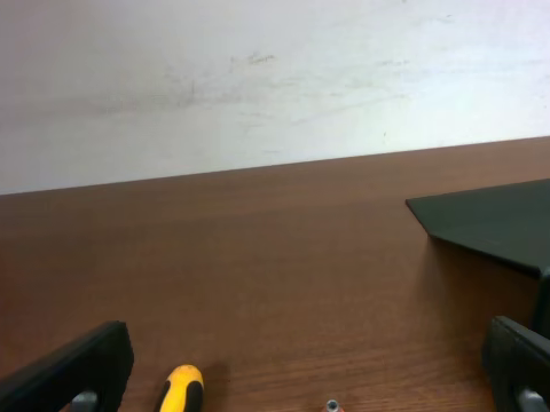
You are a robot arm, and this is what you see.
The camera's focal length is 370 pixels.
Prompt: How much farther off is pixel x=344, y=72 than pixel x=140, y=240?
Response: 86 millimeters

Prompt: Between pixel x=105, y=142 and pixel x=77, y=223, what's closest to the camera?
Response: pixel x=77, y=223

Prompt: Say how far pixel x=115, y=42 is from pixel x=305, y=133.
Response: 308 millimeters

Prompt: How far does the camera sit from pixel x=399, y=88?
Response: 575 millimeters

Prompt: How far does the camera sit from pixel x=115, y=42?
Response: 554 millimeters

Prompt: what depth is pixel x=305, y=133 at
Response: 615 millimeters

